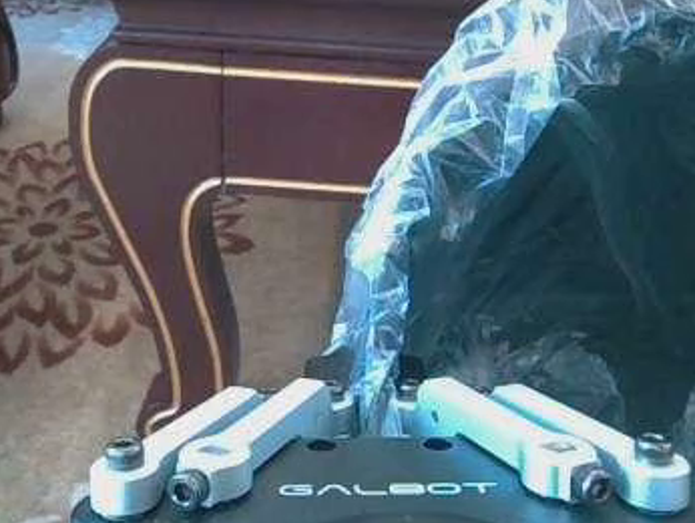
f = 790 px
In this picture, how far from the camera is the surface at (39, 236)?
I'd say 1.118 m.

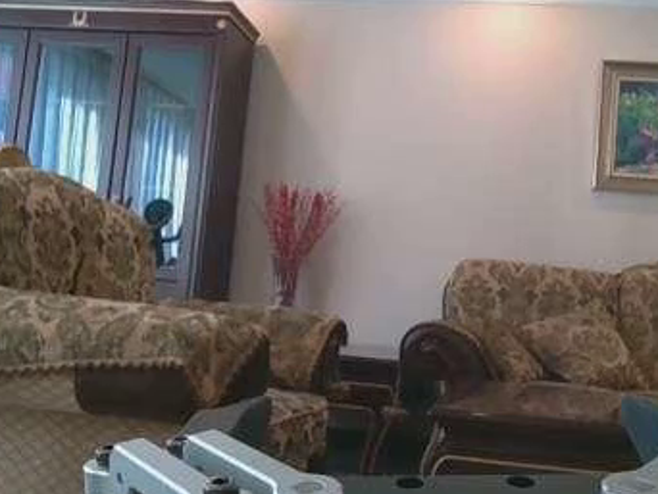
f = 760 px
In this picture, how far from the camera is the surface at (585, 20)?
I'd say 3.521 m.

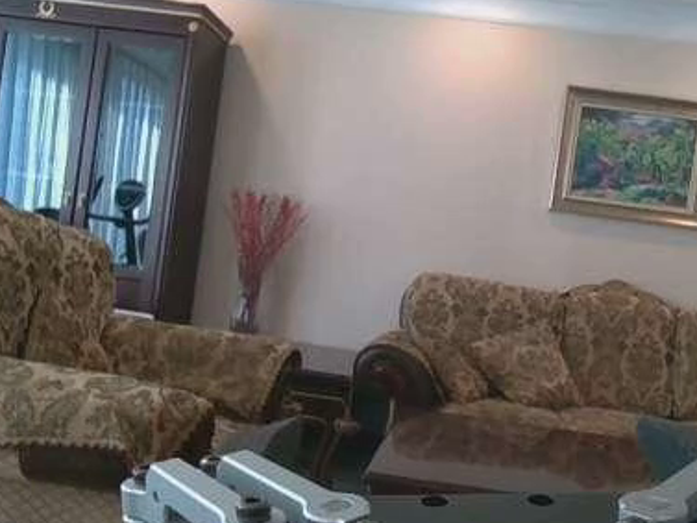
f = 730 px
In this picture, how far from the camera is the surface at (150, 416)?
I'd say 1.405 m.

